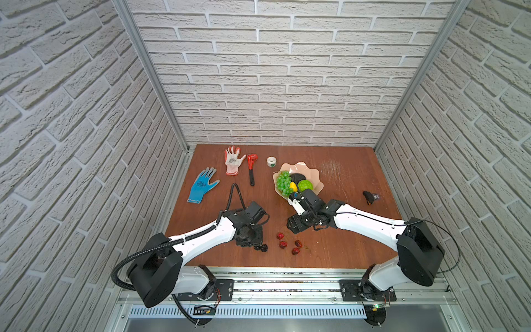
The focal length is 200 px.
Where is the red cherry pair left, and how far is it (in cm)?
(280, 236), 87.3 cm
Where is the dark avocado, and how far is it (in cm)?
(296, 177), 103.1 cm
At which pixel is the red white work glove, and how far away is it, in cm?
(233, 160), 116.1 cm
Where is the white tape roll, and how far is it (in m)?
(271, 161), 1.149 m
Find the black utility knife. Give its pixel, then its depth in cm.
(370, 197), 101.5 cm
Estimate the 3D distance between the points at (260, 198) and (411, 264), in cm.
68.0
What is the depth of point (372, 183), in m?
1.089
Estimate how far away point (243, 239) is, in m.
0.713
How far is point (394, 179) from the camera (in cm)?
111.7
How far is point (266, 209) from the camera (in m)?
0.980
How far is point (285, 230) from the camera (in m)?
0.915
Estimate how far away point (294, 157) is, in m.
1.208
